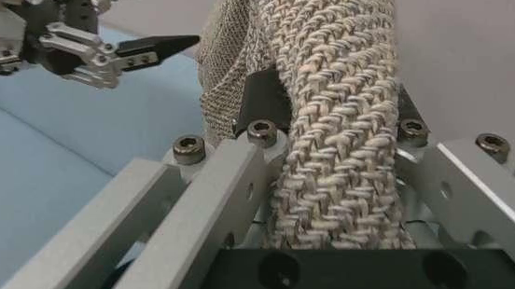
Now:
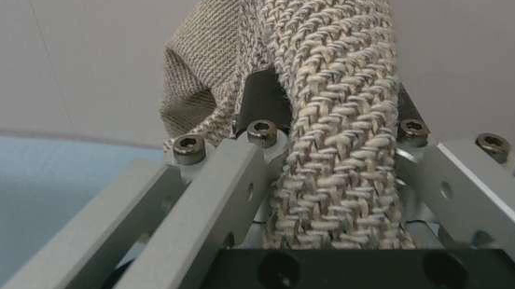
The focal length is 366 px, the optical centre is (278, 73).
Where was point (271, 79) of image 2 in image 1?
moved
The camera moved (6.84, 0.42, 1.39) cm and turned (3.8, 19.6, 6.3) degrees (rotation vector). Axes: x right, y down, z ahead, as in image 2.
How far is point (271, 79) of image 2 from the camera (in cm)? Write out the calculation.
In image 1: it moved, so can't triangulate
Depth ≈ 15.6 cm
